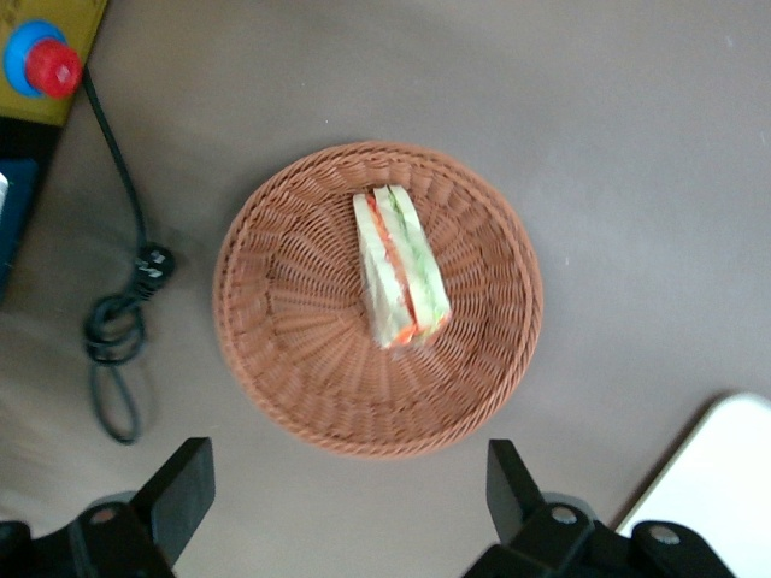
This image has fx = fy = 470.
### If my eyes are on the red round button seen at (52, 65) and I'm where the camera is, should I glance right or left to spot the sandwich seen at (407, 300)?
Right

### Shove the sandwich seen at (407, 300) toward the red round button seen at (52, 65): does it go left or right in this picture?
Left

